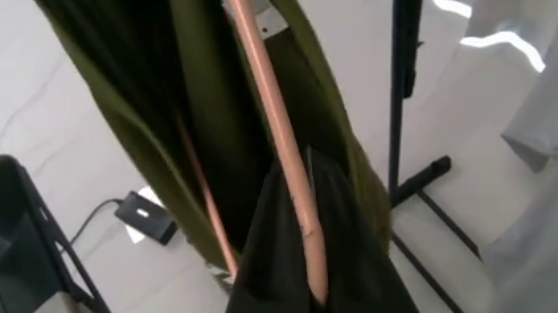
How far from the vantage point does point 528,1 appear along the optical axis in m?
1.324

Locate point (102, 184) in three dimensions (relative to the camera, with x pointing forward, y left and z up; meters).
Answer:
(1.486, 0.621, -0.097)

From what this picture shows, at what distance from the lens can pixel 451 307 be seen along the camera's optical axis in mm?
1055

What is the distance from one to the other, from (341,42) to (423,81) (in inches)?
13.17

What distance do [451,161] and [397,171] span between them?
27.3 cm

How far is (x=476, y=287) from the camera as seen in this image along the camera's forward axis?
3.522ft

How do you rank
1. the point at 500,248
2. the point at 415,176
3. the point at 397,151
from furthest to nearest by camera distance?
1. the point at 415,176
2. the point at 397,151
3. the point at 500,248

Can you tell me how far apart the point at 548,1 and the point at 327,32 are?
686 mm

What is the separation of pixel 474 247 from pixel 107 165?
1.207 metres

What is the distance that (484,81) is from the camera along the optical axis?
1.375 m

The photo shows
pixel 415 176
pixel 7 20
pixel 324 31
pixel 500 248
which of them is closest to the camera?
pixel 500 248

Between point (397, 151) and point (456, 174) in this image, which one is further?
point (456, 174)

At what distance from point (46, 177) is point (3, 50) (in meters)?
0.867

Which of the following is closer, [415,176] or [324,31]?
[415,176]

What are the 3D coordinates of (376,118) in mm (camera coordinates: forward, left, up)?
(1389, -309, 121)

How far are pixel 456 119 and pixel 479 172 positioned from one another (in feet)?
0.615

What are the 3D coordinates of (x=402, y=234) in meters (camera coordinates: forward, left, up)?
(1.182, -0.339, -0.215)

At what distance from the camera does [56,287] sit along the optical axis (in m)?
0.387

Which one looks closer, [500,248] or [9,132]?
[500,248]

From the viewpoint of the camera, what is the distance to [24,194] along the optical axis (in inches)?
17.76

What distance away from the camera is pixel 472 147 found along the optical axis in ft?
4.168

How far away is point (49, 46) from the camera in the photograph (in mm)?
1937

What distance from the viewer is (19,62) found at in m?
1.942
